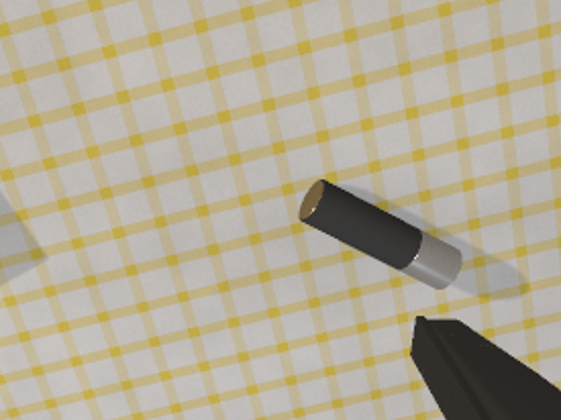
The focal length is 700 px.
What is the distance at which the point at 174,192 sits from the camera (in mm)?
213

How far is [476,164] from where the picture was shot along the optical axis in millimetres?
225

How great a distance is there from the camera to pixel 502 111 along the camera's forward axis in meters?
0.22

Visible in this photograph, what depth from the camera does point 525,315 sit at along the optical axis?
0.809ft

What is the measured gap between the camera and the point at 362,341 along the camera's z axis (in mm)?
241
